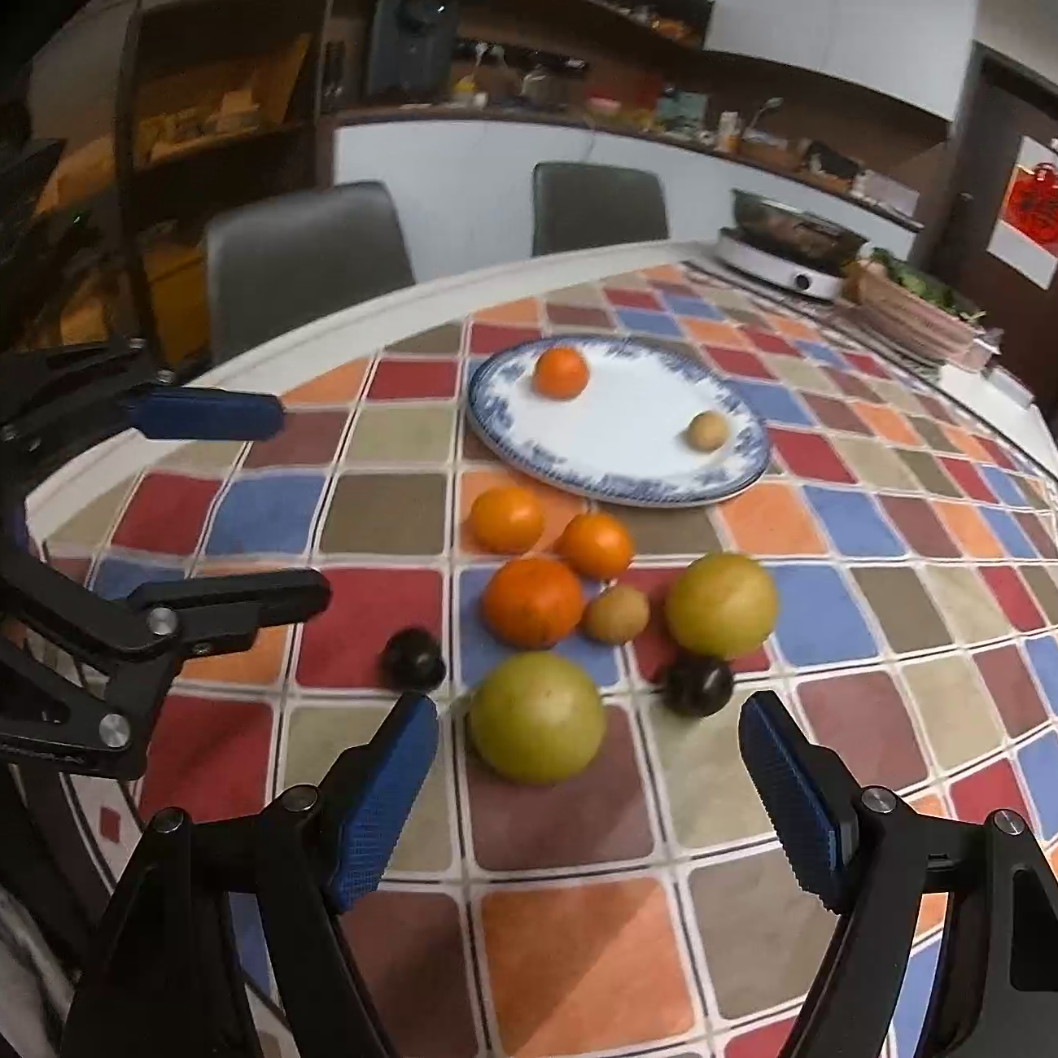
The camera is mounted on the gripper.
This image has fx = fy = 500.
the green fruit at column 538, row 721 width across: 4.8 cm
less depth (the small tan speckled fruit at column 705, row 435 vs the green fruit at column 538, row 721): The green fruit
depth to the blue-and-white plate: 33.1 cm
